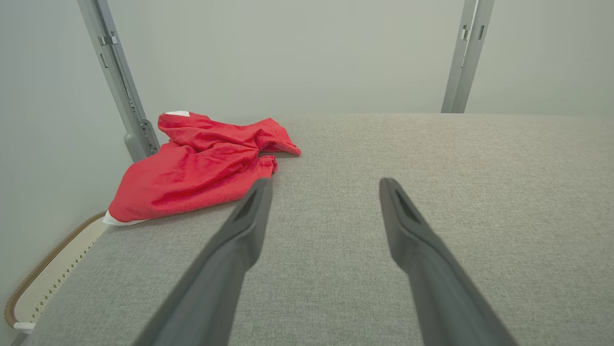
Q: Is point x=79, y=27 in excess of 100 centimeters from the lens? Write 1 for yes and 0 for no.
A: 0
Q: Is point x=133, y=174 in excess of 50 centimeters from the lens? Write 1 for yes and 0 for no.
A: 0
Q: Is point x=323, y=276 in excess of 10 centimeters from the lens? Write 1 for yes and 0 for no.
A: 1
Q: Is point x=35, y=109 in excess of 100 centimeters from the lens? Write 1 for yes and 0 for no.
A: 0
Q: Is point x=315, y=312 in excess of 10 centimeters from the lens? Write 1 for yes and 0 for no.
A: 1
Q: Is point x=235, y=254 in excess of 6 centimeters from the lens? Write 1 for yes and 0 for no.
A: 1
